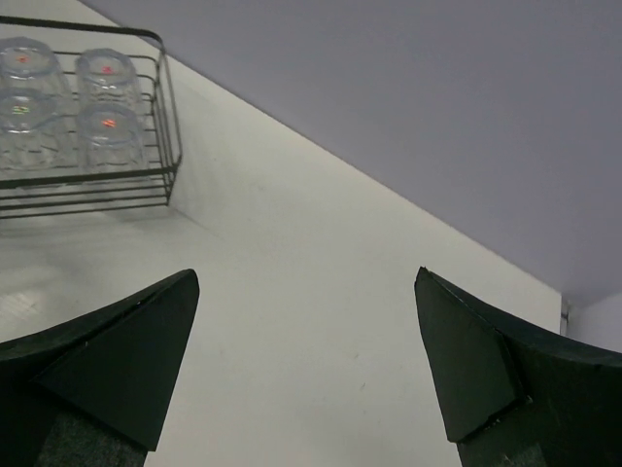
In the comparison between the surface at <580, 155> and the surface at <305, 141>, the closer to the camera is the surface at <580, 155>.
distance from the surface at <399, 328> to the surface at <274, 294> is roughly 0.179 meters
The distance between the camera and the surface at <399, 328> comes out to 0.524 meters.
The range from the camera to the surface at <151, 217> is 0.500 meters.
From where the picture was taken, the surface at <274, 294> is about 0.495 meters away.
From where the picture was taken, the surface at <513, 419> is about 0.075 meters away.
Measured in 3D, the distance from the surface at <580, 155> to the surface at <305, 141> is 0.404 meters.
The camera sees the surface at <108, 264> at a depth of 0.452 meters.
